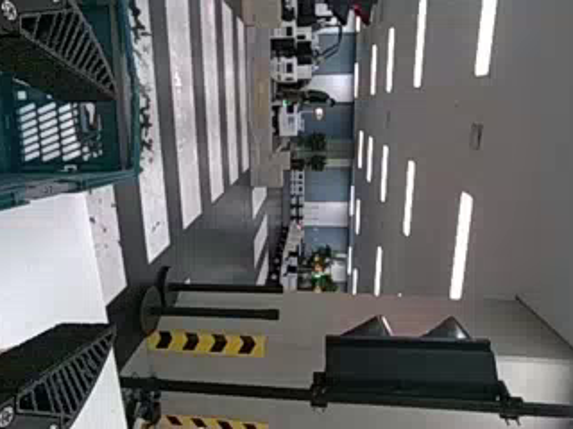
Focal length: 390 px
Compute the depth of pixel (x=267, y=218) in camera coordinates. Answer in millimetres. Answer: 9223 millimetres
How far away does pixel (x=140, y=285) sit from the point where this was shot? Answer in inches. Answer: 97.2 inches
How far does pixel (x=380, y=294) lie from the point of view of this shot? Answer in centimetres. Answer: 856.0 centimetres
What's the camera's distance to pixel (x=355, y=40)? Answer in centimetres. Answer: 1240.5 centimetres
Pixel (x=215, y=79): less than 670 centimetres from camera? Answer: yes
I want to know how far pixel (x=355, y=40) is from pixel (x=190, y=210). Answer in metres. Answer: 10.917 metres
